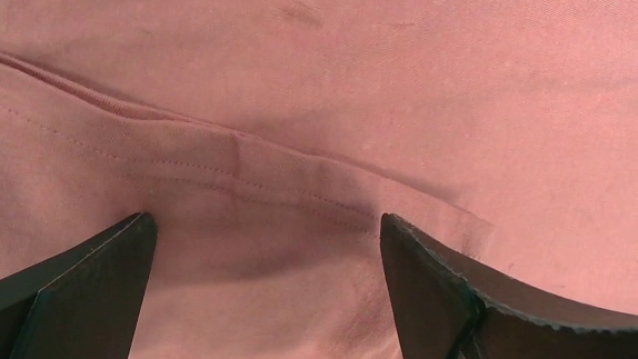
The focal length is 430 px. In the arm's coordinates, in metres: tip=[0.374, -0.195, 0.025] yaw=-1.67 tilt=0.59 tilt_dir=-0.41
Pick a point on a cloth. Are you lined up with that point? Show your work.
Cloth: pixel (424, 36)
Where the gripper would land: (260, 209)
Error right in the image ≈ 0.059 m
Error up in the image ≈ 0.061 m
Image right, in the arm's axes = (cos(yaw), sin(yaw)) = (cos(-1.67), sin(-1.67)) = (-0.099, -0.995)
Image up, in the arm's axes = (-sin(yaw), cos(yaw)) = (0.995, -0.099)
Move = error right × image right + error up × image up = 0.059 × (-0.099, -0.995) + 0.061 × (0.995, -0.099) = (0.055, -0.065) m
Target = tip + move = (0.374, -0.195) + (0.055, -0.065) = (0.429, -0.260) m
Length of the move = √(0.055² + (-0.065)²) = 0.085 m
Lined up (within 0.02 m)? 0.085 ≥ 0.02, so no
